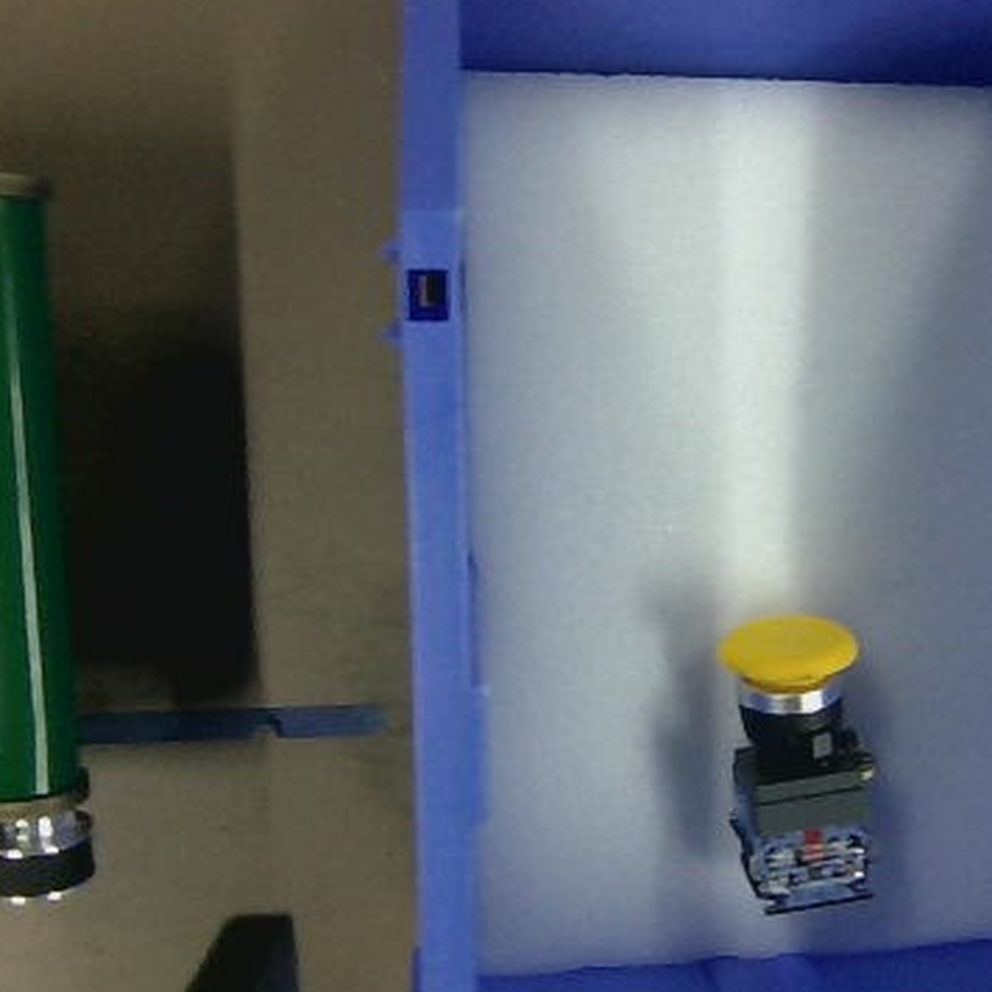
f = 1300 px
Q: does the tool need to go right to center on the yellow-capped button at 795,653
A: Yes
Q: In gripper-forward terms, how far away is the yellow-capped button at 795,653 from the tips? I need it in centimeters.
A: Approximately 19.8 centimeters
